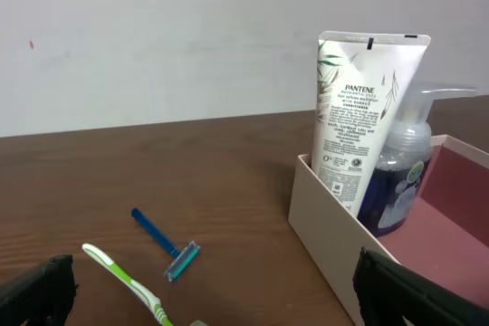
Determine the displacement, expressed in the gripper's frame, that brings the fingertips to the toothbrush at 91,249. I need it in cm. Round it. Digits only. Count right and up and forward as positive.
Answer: -13, -15, 17
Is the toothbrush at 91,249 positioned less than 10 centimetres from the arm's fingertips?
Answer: no
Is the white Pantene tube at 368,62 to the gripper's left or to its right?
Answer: right
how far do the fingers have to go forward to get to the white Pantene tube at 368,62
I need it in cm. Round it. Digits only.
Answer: 17
